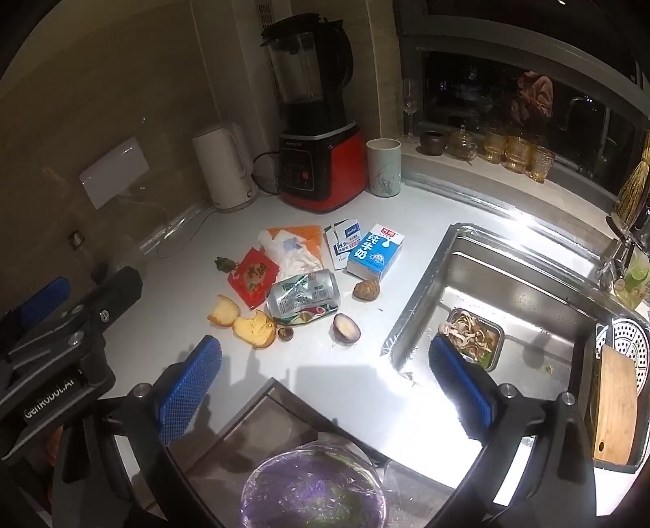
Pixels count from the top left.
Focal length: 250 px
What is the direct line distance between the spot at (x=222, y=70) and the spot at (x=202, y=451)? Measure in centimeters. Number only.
88.0
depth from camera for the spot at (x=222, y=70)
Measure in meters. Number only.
0.497
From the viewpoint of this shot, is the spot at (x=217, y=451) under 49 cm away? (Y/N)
Y
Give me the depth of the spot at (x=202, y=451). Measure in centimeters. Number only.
28.3
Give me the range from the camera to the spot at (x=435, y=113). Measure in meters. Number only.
0.526
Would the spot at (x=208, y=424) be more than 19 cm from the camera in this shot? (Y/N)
Y
